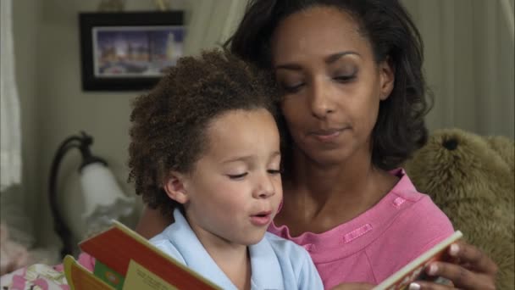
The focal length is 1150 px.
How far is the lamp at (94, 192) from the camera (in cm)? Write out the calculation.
Endpoints: (67, 136), (120, 219)
Real span ≈ 24.1 cm
Span in pixels = √((120 − 67)² + (219 − 136)²) = 98 px
Depth = focal length × real span ÷ span in pixels = 1150 × 24.1 ÷ 98 = 282.8 cm
